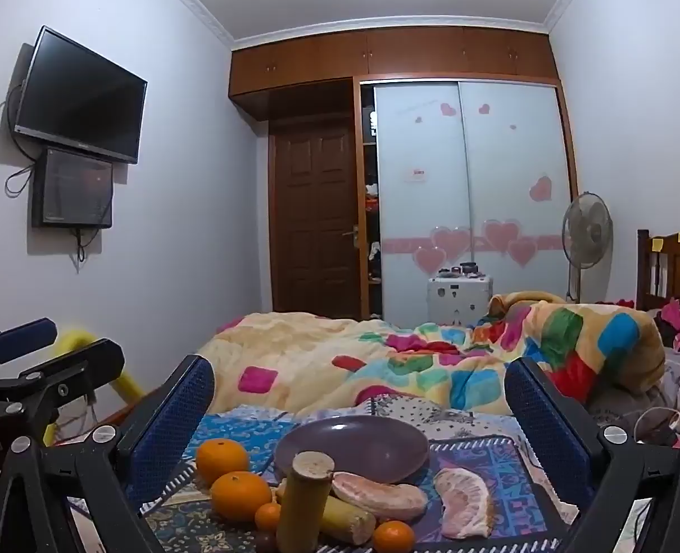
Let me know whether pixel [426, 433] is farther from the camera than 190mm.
Yes.

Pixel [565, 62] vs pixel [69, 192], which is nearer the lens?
Pixel [69, 192].

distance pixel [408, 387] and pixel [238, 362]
445mm.

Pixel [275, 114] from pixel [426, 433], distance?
3049mm.

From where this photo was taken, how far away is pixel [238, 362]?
878mm.

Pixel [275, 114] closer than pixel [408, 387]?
No.

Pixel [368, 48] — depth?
2172mm.

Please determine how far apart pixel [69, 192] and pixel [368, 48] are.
2185mm.

